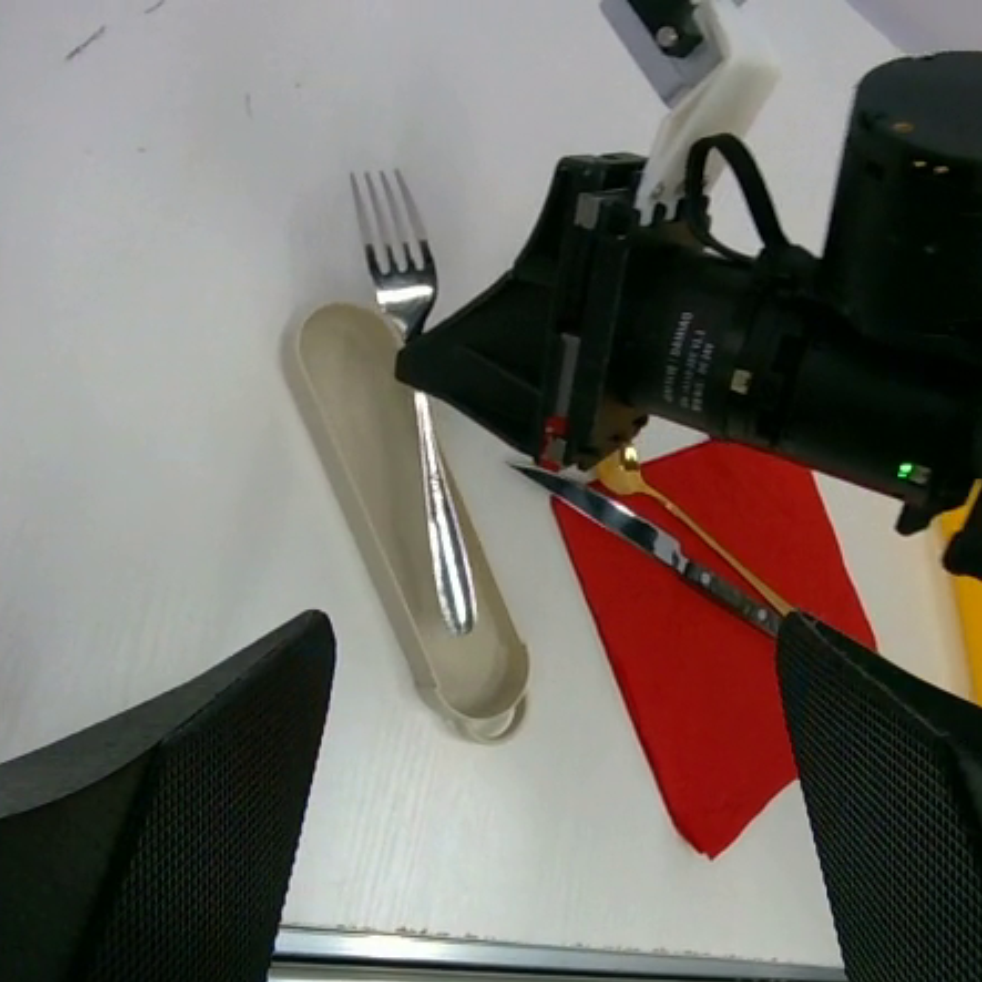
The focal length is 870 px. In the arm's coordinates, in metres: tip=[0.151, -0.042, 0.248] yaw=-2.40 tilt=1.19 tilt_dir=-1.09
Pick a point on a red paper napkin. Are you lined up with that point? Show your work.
Red paper napkin: at (694, 670)
Where the gripper would land if it went straight down: (228, 701)
Offset right in the image: about 0.240 m
Offset up in the image: about 0.021 m
Image right, in the arm's axes = (cos(yaw), sin(yaw)) = (cos(-2.40), sin(-2.40)) = (-0.737, -0.675)
Image up, in the arm's axes = (-sin(yaw), cos(yaw)) = (0.675, -0.737)
Move = offset right * image right + offset up * image up = 0.240 * (-0.737, -0.675) + 0.021 * (0.675, -0.737) = (-0.163, -0.177) m
Goal = tip + move = (0.151, -0.042) + (-0.163, -0.177) = (-0.012, -0.219) m
Length of the move = sqrt((-0.163)^2 + (-0.177)^2) = 0.241 m
Lined up (within 0.02 m)? 0.241 >= 0.02, so no
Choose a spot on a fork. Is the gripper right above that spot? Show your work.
Fork: at (389, 222)
Where the gripper would land if it went straight down: (228, 701)
Offset right in the image: about 0.031 m
Offset up in the image: about 0.187 m
Image right, in the arm's axes = (cos(yaw), sin(yaw)) = (cos(-2.40), sin(-2.40)) = (-0.737, -0.675)
Image up, in the arm's axes = (-sin(yaw), cos(yaw)) = (0.675, -0.737)
Move = offset right * image right + offset up * image up = 0.031 * (-0.737, -0.675) + 0.187 * (0.675, -0.737) = (0.103, -0.159) m
Goal = tip + move = (0.151, -0.042) + (0.103, -0.159) = (0.254, -0.201) m
Length of the move = sqrt(0.103^2 + (-0.159)^2) = 0.189 m
Lined up (within 0.02 m)? 0.189 >= 0.02, so no
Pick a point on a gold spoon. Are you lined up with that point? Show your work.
Gold spoon: at (621, 475)
Where the gripper would land if it went straight down: (228, 701)
Offset right in the image: about 0.186 m
Offset up in the image: about 0.120 m
Image right, in the arm's axes = (cos(yaw), sin(yaw)) = (cos(-2.40), sin(-2.40)) = (-0.737, -0.675)
Image up, in the arm's axes = (-sin(yaw), cos(yaw)) = (0.675, -0.737)
Move = offset right * image right + offset up * image up = 0.186 * (-0.737, -0.675) + 0.120 * (0.675, -0.737) = (-0.056, -0.214) m
Goal = tip + move = (0.151, -0.042) + (-0.056, -0.214) = (0.095, -0.256) m
Length of the move = sqrt((-0.056)^2 + (-0.214)^2) = 0.221 m
Lined up (within 0.02 m)? 0.221 >= 0.02, so no
